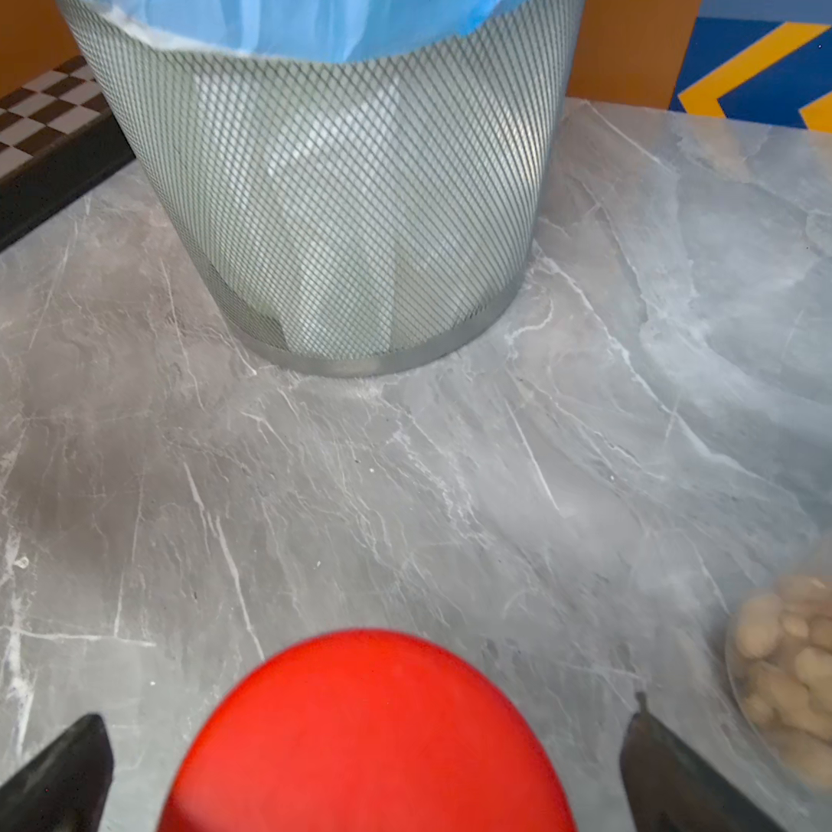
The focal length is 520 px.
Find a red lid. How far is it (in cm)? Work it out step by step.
Location: (368, 792)
Edges: (177, 774), (554, 774)
Size in the image = 554 - 177 = 377 px
Actual size ≈ 6.1 cm
Depth = focal length * actual size / size in the image = 520 * 6.1 / 377 = 8.4 cm
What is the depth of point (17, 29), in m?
0.548
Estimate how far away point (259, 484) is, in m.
0.270
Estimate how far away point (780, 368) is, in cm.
26.5
